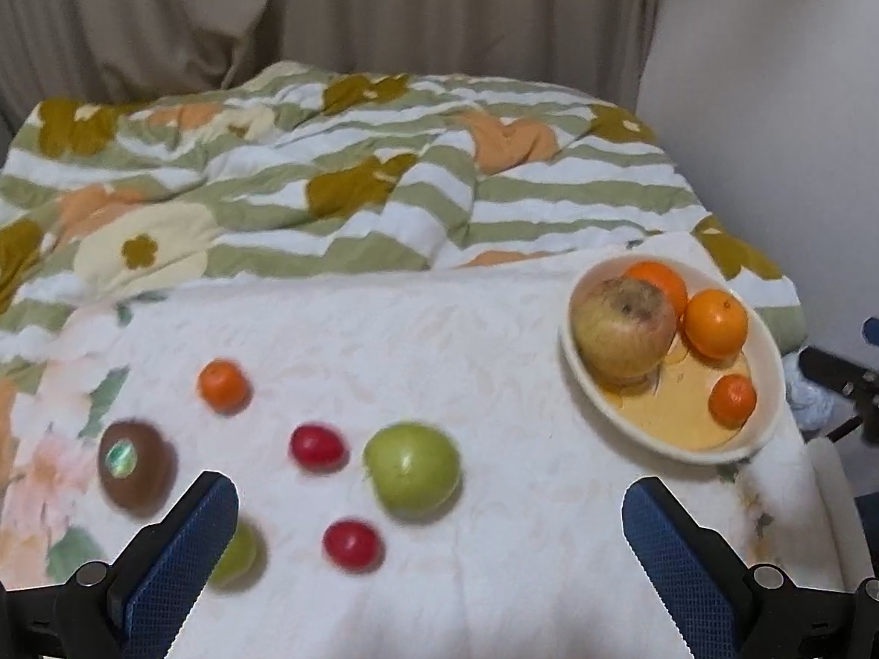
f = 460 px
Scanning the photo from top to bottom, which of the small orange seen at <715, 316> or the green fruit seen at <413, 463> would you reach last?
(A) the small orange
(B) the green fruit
(B)
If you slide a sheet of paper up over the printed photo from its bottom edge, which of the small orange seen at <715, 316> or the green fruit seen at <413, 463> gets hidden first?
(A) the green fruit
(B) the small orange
(A)
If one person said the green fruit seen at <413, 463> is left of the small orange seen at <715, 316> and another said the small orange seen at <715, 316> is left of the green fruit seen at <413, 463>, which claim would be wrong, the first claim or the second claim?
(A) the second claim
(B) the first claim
(A)
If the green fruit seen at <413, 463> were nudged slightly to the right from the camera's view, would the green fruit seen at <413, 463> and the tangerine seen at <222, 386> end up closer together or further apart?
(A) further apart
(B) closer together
(A)
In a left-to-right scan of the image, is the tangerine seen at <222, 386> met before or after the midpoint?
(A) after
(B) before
(B)
